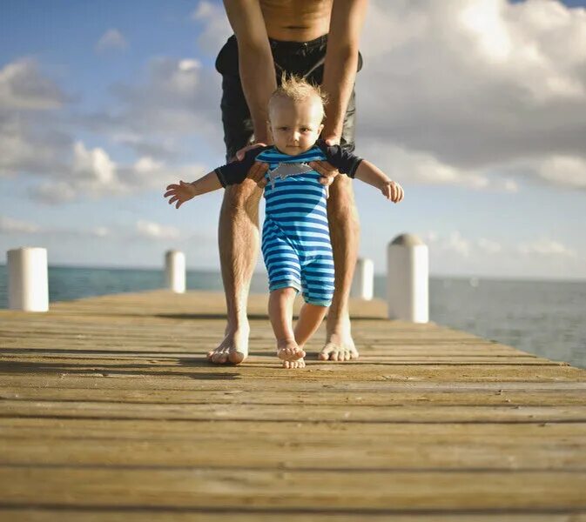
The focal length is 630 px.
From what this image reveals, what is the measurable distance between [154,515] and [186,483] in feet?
0.45

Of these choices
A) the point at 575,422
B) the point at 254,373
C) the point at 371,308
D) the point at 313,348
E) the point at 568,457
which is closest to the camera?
the point at 568,457

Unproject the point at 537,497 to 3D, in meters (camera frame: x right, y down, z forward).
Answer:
(0.46, 0.44, 1.17)

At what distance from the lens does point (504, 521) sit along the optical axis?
107 centimetres

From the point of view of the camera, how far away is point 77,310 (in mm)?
6230

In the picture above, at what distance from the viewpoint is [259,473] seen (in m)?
1.27

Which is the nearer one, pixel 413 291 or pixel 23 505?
pixel 23 505

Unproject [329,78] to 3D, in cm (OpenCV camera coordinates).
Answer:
(16, -82, 281)

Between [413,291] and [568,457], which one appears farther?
[413,291]

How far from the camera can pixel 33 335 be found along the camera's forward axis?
12.8 feet

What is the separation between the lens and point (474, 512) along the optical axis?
1103 mm

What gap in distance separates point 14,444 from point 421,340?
2776mm

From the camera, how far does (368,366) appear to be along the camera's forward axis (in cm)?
266

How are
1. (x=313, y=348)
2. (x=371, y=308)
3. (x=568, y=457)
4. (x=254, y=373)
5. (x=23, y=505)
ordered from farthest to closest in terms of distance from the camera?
(x=371, y=308), (x=313, y=348), (x=254, y=373), (x=568, y=457), (x=23, y=505)

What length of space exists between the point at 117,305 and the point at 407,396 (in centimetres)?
554

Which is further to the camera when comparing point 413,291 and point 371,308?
point 371,308

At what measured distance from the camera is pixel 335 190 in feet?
9.62

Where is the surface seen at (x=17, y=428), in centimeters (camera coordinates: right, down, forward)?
(-69, 42, 158)

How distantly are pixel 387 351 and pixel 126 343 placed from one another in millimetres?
1441

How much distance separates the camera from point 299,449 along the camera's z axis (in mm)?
1428

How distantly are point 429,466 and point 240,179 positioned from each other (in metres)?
1.62

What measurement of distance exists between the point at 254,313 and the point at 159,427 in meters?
4.78

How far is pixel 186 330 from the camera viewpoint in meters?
4.45
